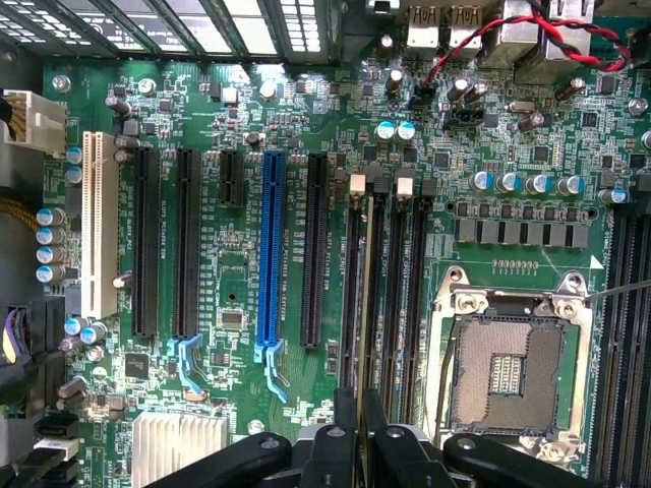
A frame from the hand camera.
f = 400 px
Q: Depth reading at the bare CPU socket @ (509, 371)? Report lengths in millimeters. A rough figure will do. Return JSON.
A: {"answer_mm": 194}
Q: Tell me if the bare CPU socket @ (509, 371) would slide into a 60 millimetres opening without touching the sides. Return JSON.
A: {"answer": true}
